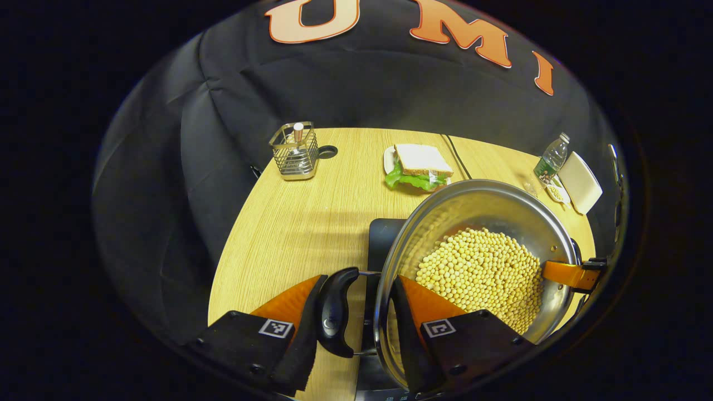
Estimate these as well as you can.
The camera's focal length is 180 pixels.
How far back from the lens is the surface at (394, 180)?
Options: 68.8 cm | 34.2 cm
34.2 cm
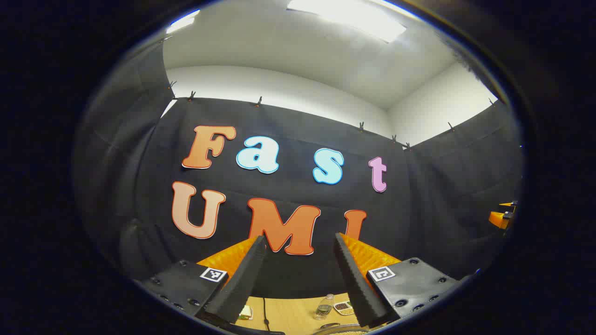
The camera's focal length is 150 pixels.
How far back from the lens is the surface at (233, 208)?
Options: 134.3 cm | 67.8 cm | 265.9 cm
67.8 cm
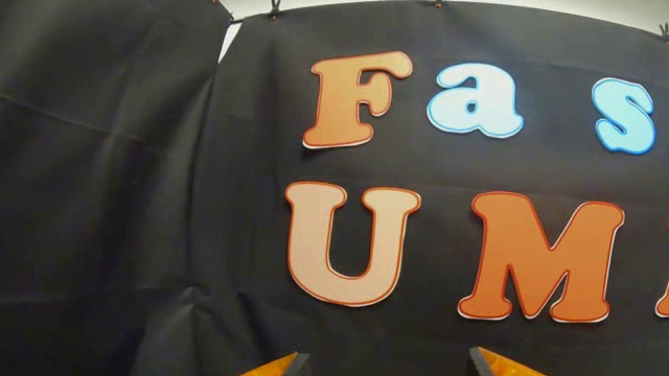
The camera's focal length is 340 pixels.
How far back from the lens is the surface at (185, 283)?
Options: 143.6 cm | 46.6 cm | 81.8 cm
81.8 cm
